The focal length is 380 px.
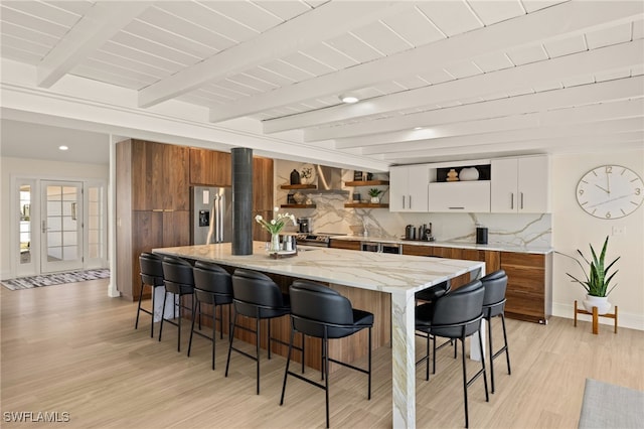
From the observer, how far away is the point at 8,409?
2621 mm

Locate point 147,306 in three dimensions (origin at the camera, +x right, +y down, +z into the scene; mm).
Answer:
(-2426, 1280, 5305)

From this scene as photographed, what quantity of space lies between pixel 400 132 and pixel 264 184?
12.4ft

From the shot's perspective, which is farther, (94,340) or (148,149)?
(148,149)

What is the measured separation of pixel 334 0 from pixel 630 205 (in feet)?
15.8

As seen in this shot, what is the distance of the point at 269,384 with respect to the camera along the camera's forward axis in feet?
9.91

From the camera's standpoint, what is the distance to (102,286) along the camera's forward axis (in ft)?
21.7

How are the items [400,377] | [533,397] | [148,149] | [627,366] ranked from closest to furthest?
1. [400,377]
2. [533,397]
3. [627,366]
4. [148,149]

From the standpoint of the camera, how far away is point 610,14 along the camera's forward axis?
1.64 meters

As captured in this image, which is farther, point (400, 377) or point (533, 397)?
point (533, 397)

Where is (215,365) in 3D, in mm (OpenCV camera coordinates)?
(-940, 1332, 3379)

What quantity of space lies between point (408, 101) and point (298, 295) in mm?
1713

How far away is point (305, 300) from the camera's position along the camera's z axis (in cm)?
252

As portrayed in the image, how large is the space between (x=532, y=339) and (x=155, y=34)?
4.43 m

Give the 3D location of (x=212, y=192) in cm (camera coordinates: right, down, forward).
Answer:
(-180, -36, 631)

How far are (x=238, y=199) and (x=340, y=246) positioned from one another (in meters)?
2.69

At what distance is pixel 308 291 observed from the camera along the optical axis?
8.18 feet

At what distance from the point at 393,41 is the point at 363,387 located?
96.8 inches

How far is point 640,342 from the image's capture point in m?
4.08

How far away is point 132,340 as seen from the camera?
3.96 metres

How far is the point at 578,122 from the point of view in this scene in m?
3.34

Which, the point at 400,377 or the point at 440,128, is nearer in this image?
the point at 400,377

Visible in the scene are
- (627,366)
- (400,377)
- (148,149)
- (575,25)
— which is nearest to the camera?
(575,25)
